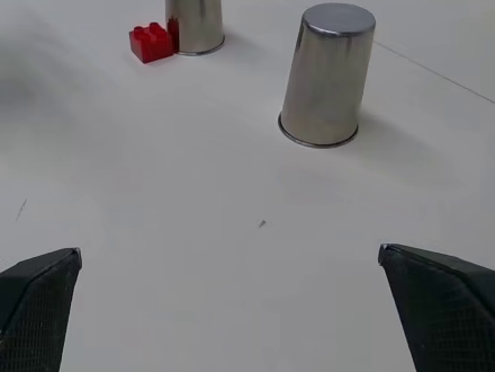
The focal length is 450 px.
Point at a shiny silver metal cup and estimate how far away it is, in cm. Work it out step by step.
Location: (331, 60)
Edges: (314, 145), (339, 3)
Span in pixels = √((339 - 314)² + (145 - 3)²) = 144 px
Physical span ≈ 8.7 cm
Depth = focal length · physical span / span in pixels = 450 · 8.7 / 144 = 27.2 cm
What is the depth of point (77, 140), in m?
0.32
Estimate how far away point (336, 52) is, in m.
0.25
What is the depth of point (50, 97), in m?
0.36
